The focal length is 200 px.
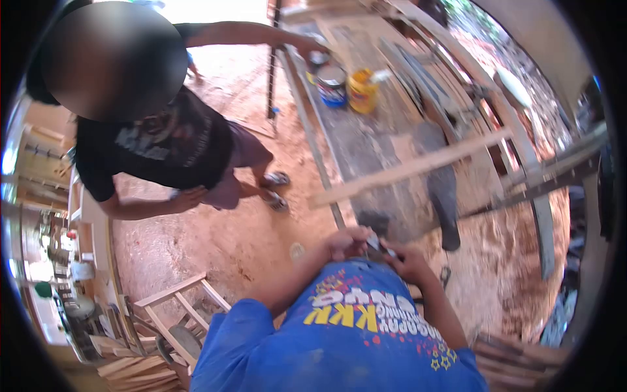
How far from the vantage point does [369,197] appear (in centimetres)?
59.6

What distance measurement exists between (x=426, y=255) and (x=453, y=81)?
1.180 meters

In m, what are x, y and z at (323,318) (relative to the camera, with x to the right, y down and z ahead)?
(0.019, 0.174, 0.232)

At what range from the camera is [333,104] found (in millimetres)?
683

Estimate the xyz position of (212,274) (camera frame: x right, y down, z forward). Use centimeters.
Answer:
(-78.3, 69.4, 139.8)

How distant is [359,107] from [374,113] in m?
0.069

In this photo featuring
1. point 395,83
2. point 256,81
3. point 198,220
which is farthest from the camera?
point 256,81

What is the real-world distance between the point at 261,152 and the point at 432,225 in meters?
0.806

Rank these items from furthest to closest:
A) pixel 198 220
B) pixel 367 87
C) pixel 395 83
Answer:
pixel 198 220 > pixel 395 83 > pixel 367 87

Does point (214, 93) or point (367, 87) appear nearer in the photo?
point (367, 87)

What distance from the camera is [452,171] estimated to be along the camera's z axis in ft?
1.673

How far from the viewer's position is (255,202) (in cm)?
147.3

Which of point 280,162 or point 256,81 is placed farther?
point 256,81

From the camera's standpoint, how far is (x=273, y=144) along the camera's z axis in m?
1.609

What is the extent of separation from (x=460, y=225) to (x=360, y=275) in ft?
4.656

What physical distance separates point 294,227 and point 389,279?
3.563ft

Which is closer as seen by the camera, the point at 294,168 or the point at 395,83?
the point at 395,83

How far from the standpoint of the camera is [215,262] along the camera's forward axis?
1453 mm

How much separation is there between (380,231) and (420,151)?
0.287 meters

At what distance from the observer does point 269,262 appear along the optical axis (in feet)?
4.525

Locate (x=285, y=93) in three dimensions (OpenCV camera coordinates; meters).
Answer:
(-0.203, -0.824, 1.569)

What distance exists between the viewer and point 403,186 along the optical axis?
22.98 inches

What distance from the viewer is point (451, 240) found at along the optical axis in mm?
475
